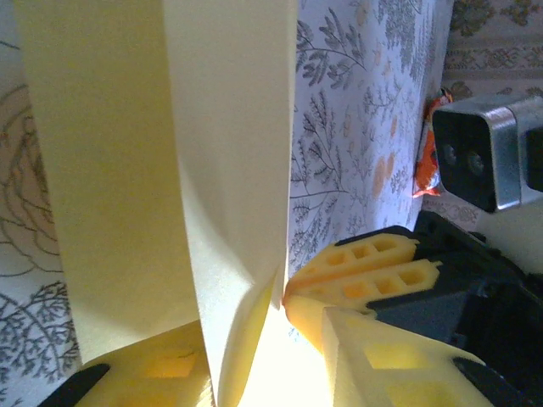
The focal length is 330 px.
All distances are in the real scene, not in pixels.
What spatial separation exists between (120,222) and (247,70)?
0.189 feet

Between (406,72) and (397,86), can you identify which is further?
(406,72)

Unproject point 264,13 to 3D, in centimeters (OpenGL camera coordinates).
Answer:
(-0.3, 6.1, -10.5)

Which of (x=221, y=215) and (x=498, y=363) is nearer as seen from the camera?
(x=221, y=215)

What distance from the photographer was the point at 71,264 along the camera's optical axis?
72 millimetres

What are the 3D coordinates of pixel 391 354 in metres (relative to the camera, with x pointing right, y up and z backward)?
(0.026, -0.033, -0.072)

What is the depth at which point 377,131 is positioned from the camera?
0.867 feet

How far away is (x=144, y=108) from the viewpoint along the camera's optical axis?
7.5cm

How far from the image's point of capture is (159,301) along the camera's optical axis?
92 mm

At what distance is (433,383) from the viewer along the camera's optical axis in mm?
58

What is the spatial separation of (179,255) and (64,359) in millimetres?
35

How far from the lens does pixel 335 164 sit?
7.76 inches

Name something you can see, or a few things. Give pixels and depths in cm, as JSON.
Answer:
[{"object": "paper", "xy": [170, 170], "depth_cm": 8.3}]

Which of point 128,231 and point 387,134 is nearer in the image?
point 128,231

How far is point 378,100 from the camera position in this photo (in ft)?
0.82

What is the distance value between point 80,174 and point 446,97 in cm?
48.9

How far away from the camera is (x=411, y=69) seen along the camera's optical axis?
333mm

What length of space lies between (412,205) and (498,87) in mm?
266
